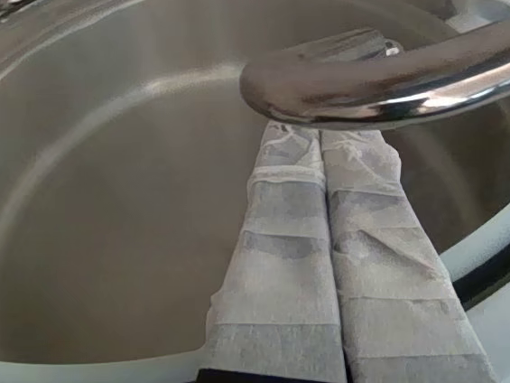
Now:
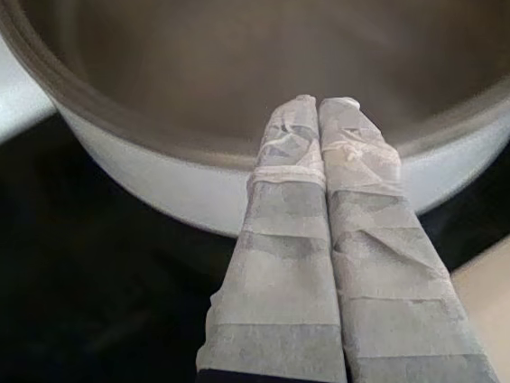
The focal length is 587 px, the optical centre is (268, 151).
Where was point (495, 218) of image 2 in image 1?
out of view
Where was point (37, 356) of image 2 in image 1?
out of view
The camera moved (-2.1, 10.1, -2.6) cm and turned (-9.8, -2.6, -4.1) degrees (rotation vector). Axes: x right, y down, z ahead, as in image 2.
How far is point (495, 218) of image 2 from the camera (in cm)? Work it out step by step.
Match in image 1: out of view, so can't triangulate
Depth by eye ≈ 34.3 cm
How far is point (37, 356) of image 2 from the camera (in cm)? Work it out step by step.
Match in image 1: out of view, so can't triangulate
Depth by eye ≈ 31.1 cm
